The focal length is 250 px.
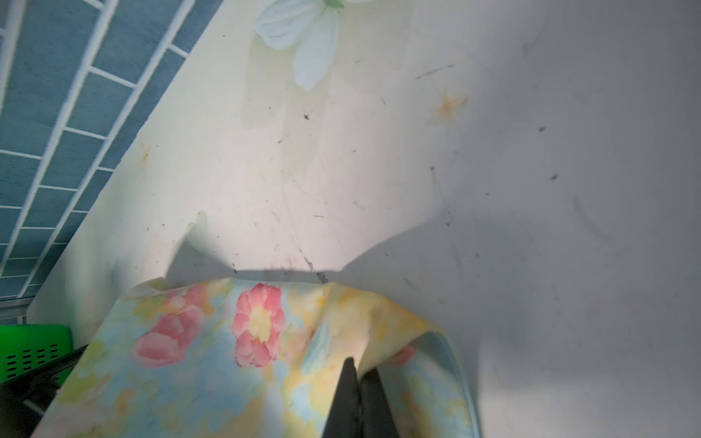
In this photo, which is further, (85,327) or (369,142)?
(85,327)

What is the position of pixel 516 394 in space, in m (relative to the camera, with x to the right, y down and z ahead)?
(0.061, 0.059, 0.094)

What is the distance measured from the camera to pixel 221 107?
199mm

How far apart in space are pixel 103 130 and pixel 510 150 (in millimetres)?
422

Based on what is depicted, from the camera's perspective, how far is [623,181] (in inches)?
3.20

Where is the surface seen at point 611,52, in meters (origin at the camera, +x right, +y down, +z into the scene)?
(0.087, -0.056, 0.084)

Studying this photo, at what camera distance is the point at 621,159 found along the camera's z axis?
3.22 inches

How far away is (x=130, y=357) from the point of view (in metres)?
0.18

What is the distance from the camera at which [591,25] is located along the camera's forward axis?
0.09m

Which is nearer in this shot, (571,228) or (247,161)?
(571,228)

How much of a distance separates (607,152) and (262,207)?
172 mm

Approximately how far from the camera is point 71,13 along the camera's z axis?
0.657 ft

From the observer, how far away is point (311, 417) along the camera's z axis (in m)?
0.13

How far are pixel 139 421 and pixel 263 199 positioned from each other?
159 mm

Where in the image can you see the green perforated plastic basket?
(34, 352)

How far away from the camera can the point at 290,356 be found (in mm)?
140

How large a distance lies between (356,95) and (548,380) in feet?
0.48

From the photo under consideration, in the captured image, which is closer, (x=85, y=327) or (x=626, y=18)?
(x=626, y=18)
